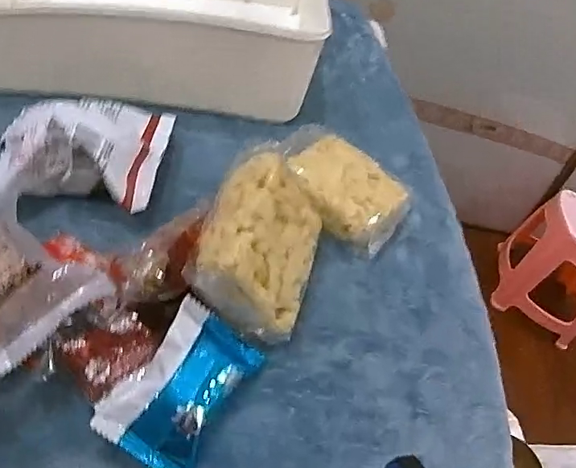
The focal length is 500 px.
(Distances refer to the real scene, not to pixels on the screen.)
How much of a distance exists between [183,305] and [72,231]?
94 millimetres

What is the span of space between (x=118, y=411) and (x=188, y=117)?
235 millimetres

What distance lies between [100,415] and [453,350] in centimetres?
20.1

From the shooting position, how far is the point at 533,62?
3.167ft

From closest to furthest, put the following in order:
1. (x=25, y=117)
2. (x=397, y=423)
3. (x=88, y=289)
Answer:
(x=88, y=289)
(x=397, y=423)
(x=25, y=117)

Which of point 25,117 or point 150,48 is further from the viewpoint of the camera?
point 150,48

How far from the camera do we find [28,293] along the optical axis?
179mm

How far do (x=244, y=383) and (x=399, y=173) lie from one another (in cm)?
20.9

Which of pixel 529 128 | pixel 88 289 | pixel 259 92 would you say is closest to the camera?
pixel 88 289

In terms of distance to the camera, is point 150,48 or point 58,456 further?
point 150,48

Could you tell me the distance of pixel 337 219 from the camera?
0.967 feet

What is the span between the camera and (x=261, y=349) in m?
0.248

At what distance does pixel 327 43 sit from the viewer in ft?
1.585

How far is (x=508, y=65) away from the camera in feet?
3.211

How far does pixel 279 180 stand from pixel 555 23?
3.198 feet

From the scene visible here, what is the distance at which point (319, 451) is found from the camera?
0.723 feet

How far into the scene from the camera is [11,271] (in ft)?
0.591

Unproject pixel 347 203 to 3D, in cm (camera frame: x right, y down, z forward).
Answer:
(3.6, -1.8, 29.3)

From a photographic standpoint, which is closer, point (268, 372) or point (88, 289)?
point (88, 289)

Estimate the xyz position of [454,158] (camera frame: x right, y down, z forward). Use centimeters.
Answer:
(42.6, -20.1, 119.6)

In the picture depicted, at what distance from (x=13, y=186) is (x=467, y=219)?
1316 millimetres

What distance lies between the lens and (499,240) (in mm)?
1397

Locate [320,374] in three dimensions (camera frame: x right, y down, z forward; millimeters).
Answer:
(18, 72, 247)
